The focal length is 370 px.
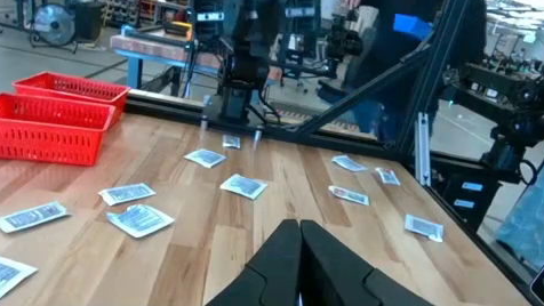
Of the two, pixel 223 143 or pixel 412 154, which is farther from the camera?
pixel 412 154

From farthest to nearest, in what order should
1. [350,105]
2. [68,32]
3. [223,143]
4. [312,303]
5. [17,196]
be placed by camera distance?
[68,32] > [350,105] > [223,143] > [17,196] > [312,303]

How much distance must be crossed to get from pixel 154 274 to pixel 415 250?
32.7 cm

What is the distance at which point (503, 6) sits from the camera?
3014mm

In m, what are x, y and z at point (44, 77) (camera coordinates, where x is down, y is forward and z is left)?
(-0.134, 0.655, 0.402)

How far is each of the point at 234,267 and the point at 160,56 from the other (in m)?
1.410

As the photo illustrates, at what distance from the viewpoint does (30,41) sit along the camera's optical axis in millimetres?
3820

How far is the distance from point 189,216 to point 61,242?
0.139 m

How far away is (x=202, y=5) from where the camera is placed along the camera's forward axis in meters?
0.555

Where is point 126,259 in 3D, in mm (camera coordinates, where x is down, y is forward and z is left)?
(102, 345, 139)

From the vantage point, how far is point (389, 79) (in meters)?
0.750

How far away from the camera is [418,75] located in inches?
30.19

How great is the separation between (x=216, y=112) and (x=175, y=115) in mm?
84

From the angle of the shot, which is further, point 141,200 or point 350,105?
point 350,105

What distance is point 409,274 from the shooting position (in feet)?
1.380

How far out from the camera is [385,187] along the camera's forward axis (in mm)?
659

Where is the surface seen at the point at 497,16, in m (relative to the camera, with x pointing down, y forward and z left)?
(-1.094, 3.032, -1.813)

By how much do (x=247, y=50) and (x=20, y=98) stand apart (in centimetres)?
36.8

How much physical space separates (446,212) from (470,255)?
5.12 inches

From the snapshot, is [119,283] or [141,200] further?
[141,200]

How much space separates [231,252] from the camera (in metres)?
0.391

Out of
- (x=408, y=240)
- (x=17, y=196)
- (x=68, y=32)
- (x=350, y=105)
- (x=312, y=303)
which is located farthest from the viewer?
(x=68, y=32)

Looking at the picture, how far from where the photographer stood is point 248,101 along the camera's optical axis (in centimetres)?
75.1
